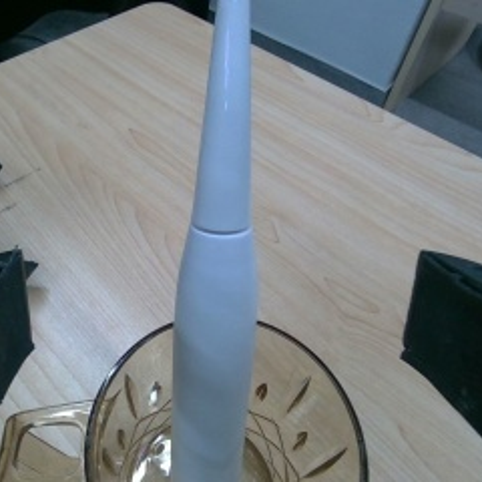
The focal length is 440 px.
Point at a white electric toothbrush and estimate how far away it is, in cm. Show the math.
Pixel: (217, 280)
Endpoints: (187, 239), (251, 243)
Size in pixels = √((251 - 187)² + (243 - 239)²) = 64 px
True size ≈ 1.4 cm
Distance from the camera = focal length · true size / size in pixels = 440 · 1.4 / 64 = 9.6 cm
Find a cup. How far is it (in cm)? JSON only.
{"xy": [304, 428], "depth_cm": 15.2}
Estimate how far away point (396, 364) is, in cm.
23.9
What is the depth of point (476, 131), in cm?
126.7
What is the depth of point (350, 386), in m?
0.23
